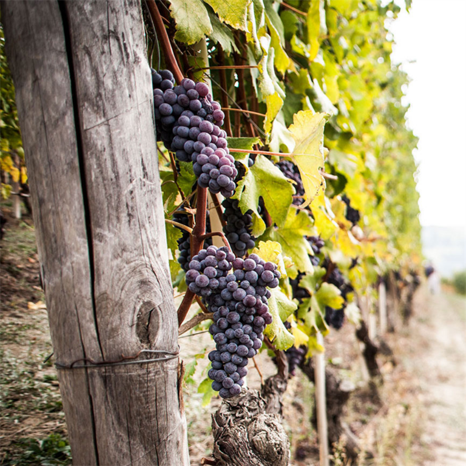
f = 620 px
nearer the camera? the surface at [64, 372] or the surface at [250, 205]
Options: the surface at [250, 205] | the surface at [64, 372]
the surface at [64, 372]
camera to the surface at [332, 389] distance pls
Options: 3393 mm | 1764 mm
1764 mm
How far does the yellowing grape leaf near [309, 151] sit from the wire tie on post near [121, 361]?
Options: 217 mm | 134 mm | 351 mm | 568 mm
351 mm
what depth is the vertical wooden stake near [382, 307] at
Options: 3667 mm | 7296 mm | 5173 mm | 10290 mm
3667 mm
Work out which of the wire tie on post near [121, 361] and the yellowing grape leaf near [309, 151] is closer to the camera.
Options: the wire tie on post | the yellowing grape leaf
the wire tie on post
